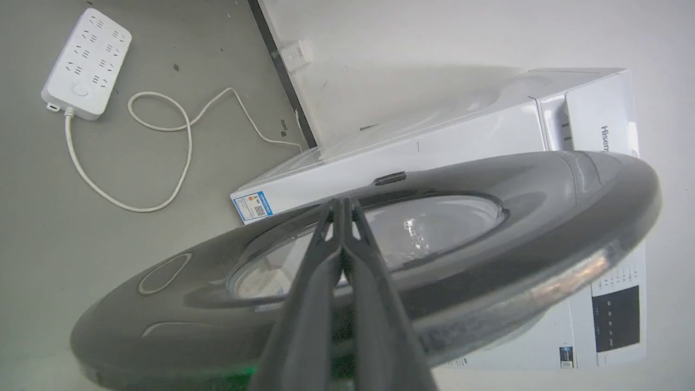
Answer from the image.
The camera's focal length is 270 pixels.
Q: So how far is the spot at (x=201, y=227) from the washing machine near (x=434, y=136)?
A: 0.592 m
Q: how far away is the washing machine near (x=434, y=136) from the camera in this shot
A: 0.554 m
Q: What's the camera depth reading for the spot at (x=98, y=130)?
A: 0.517 m
